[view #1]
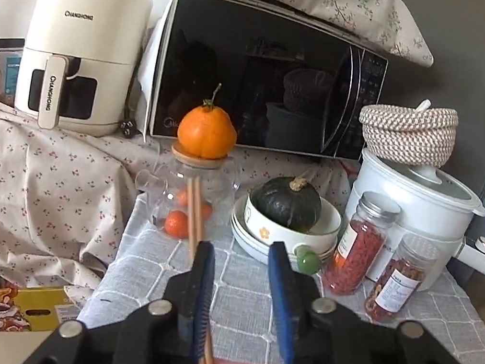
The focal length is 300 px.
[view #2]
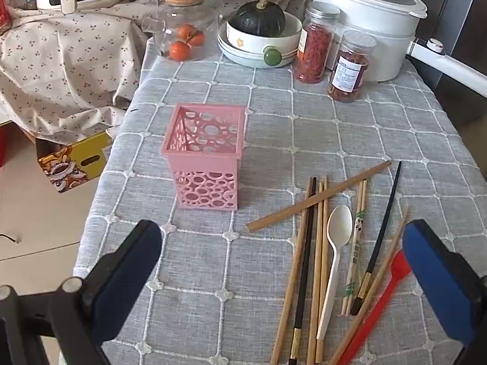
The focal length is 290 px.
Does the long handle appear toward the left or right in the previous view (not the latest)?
left
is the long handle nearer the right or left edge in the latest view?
right
